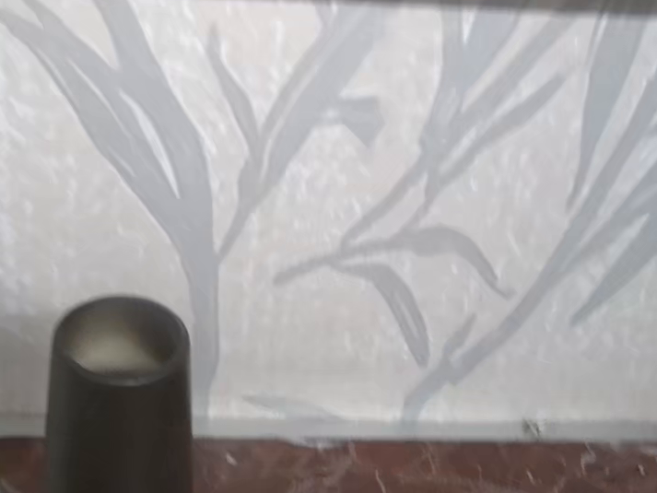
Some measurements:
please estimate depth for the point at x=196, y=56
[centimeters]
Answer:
Approx. 43.8 centimeters.
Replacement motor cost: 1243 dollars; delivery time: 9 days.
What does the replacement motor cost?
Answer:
1243 dollars
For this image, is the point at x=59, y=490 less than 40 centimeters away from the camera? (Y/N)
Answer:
Y.
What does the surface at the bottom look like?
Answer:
Reddish-brown, marble-like
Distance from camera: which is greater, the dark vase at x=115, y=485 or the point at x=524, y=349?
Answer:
The point at x=524, y=349.
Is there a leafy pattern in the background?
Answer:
Yes, there are grey leaf shapes on a pale background.
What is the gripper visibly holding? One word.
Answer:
Nothing
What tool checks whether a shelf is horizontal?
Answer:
A spirit level
